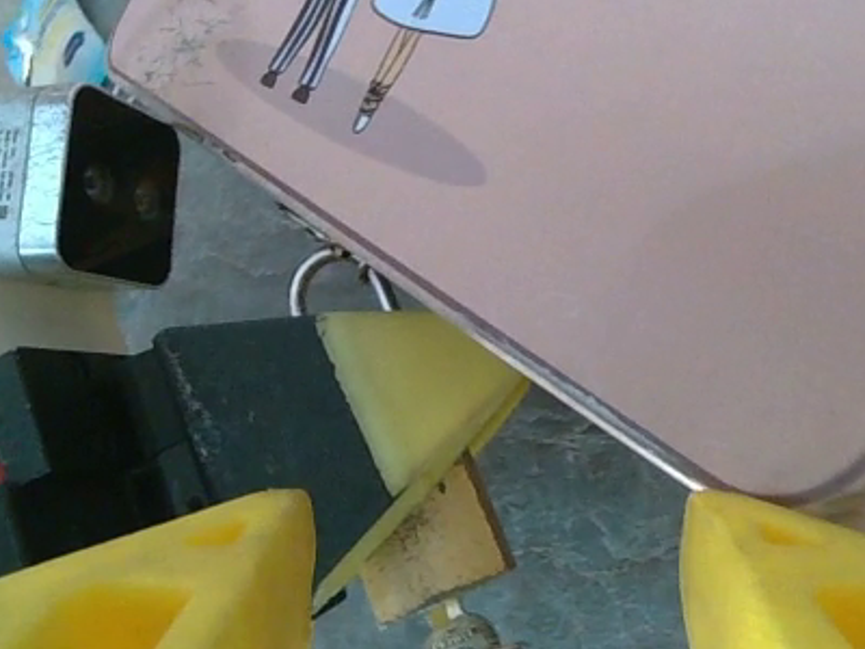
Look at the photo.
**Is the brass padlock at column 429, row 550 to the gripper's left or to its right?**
left

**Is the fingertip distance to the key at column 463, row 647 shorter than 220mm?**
Yep

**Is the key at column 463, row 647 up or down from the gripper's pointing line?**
down

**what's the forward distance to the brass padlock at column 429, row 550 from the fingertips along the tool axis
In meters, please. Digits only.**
0.052

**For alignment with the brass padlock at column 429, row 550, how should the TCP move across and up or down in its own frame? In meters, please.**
left: 0.014; down: 0.060

